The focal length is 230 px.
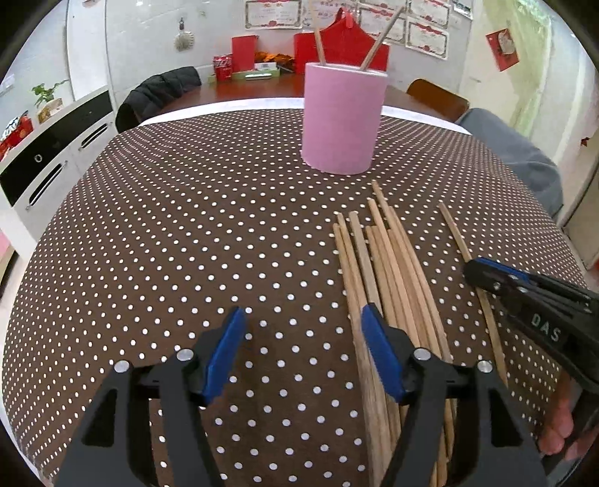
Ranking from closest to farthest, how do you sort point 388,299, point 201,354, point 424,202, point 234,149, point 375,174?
point 201,354
point 388,299
point 424,202
point 375,174
point 234,149

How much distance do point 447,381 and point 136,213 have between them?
0.853 feet

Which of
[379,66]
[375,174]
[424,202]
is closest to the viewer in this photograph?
[424,202]

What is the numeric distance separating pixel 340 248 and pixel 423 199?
4.79 inches

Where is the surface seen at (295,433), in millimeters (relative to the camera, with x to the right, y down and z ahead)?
(-3, 91, 88)

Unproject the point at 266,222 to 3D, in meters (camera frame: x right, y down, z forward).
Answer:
(-0.027, -0.022, 0.179)

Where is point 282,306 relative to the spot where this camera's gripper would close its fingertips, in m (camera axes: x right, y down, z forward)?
(-0.011, -0.001, 0.004)

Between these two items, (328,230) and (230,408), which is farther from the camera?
(328,230)

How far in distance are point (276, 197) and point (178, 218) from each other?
88mm

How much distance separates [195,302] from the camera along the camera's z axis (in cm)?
13.3

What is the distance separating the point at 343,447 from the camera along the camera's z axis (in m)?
0.083

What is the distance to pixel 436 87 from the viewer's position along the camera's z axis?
0.705 metres

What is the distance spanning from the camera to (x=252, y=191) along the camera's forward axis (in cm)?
20.1

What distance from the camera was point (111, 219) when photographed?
0.577 ft

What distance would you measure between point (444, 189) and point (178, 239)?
28.1cm

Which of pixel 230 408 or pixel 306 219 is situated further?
pixel 306 219

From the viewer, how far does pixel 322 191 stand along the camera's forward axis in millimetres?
206

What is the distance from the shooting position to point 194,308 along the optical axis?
130 mm

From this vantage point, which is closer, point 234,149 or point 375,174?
point 375,174

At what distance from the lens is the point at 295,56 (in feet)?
2.505

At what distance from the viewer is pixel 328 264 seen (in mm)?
156

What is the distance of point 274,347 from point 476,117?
843mm

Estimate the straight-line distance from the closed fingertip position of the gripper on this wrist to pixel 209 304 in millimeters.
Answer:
57

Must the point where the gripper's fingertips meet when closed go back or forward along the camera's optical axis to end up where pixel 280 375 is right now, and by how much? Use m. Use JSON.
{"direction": "back", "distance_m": 0.022}

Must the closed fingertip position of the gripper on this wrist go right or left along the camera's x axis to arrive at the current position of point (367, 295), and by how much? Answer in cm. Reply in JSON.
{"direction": "right", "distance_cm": 4.2}

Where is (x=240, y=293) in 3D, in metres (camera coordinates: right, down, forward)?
(-0.038, 0.027, 0.139)

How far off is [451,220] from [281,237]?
160 millimetres
